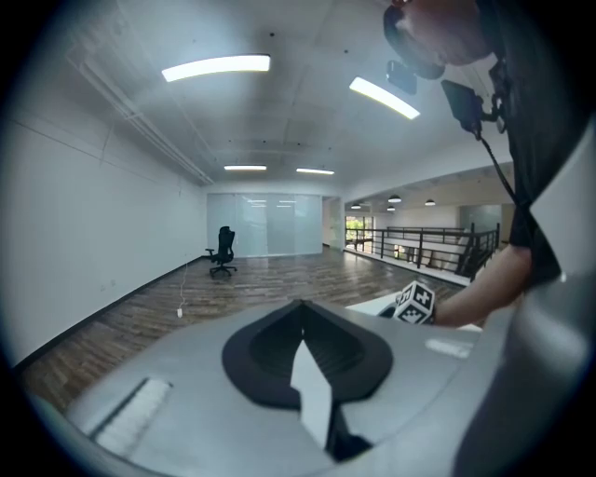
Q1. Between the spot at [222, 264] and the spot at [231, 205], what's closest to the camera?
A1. the spot at [222, 264]

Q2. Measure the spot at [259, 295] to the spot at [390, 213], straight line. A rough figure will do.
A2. about 5.3 metres

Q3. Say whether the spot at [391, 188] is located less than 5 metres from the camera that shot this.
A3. yes

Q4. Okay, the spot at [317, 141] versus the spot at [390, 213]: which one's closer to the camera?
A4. the spot at [317, 141]

